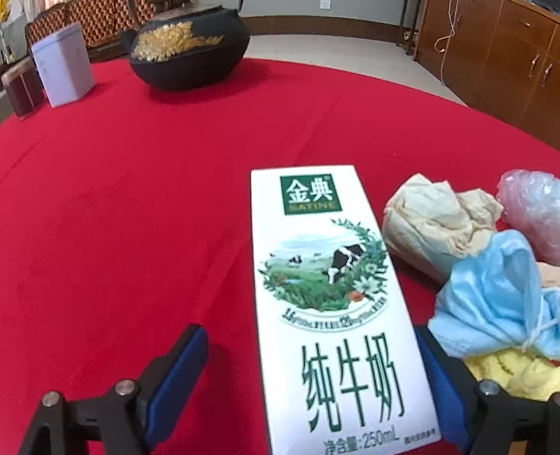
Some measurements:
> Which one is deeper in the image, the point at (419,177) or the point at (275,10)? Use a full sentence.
Of the point at (275,10) and the point at (419,177), the more remote from the camera is the point at (275,10).
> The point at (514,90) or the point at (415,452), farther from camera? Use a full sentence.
Of the point at (514,90) and the point at (415,452), the camera is farther from the point at (514,90).
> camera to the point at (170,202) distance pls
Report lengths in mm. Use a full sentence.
In this image, the depth of the point at (170,202) is roughly 179 mm.
